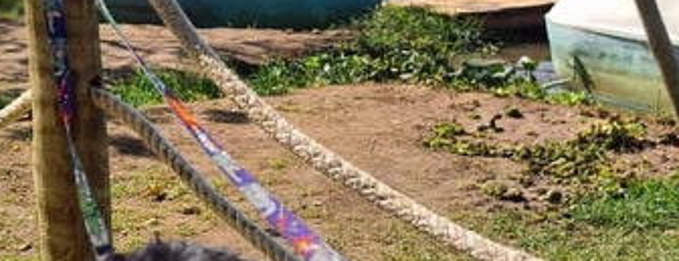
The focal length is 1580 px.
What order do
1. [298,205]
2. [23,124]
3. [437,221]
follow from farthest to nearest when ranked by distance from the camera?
1. [23,124]
2. [298,205]
3. [437,221]

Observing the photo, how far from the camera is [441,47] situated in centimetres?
942

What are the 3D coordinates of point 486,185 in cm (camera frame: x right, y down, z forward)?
(67, 25, 720)

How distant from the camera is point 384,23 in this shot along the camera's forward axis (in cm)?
974

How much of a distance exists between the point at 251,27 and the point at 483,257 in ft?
21.0

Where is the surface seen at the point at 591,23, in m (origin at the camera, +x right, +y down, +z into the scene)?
(1.47, -0.63, 9.27)

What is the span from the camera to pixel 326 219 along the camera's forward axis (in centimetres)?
674

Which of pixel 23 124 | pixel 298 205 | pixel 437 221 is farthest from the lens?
pixel 23 124

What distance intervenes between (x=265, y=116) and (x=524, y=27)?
728 centimetres

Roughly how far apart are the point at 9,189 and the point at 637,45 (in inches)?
147

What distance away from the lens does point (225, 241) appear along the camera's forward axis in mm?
6383

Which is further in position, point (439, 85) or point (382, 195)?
point (439, 85)

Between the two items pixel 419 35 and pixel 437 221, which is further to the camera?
pixel 419 35

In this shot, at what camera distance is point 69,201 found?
4114 millimetres

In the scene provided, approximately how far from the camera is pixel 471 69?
9.40 m

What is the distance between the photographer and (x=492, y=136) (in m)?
8.04

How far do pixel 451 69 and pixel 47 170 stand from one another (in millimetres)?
5412

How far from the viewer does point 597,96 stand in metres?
9.41

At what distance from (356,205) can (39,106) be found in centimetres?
302

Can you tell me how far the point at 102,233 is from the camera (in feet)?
12.7

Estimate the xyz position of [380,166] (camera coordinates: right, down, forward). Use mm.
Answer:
(195, 172, 7465)

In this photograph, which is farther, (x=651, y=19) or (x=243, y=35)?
(x=243, y=35)

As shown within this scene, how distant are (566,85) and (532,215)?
3.01m
